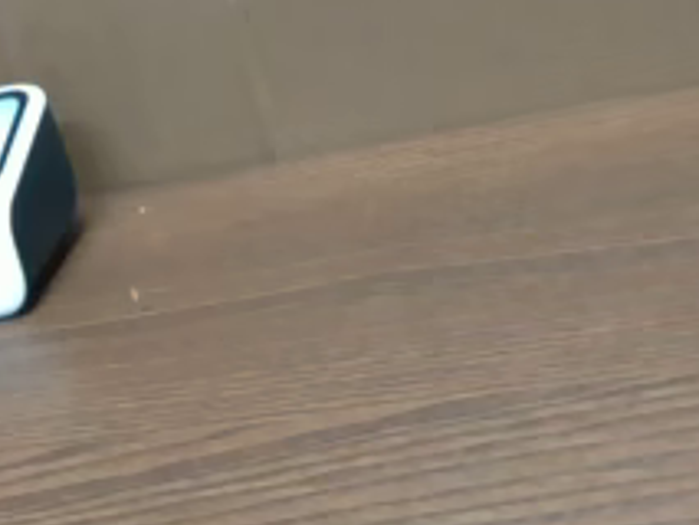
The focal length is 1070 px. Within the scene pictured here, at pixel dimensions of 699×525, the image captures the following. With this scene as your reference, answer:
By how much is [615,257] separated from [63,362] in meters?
0.26

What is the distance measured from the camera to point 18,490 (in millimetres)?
434

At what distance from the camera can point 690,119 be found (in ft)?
1.90

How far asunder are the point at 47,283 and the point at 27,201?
0.05m

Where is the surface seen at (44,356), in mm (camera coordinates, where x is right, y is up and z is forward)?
(-151, -46, 526)

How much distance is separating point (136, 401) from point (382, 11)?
0.28 meters

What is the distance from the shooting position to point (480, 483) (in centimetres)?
37.5

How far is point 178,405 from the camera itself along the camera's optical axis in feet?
1.51

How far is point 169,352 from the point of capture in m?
0.50

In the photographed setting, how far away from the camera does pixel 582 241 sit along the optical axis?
49.8 centimetres

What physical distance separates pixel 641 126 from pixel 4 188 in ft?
1.13

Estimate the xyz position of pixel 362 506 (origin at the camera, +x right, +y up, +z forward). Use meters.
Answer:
(0.004, -0.085, 0.379)

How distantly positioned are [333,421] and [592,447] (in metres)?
0.10

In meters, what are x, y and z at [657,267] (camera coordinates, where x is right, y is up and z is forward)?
(0.133, -0.001, 0.465)

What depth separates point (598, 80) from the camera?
2.037ft

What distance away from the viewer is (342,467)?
1.309 feet

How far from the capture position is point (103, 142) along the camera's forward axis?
0.68 meters
